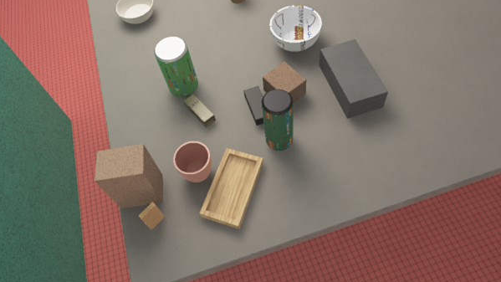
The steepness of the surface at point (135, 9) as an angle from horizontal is 1 degree.
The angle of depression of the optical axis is 60 degrees.
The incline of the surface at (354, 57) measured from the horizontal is 0 degrees.
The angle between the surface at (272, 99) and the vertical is 90 degrees.
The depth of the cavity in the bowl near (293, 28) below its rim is 5cm.
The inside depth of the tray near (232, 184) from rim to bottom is 1cm.
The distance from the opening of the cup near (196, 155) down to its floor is 5cm.
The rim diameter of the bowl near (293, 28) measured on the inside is 10cm.
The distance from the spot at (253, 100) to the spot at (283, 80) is 7cm.
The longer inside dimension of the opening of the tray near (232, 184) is 12cm.
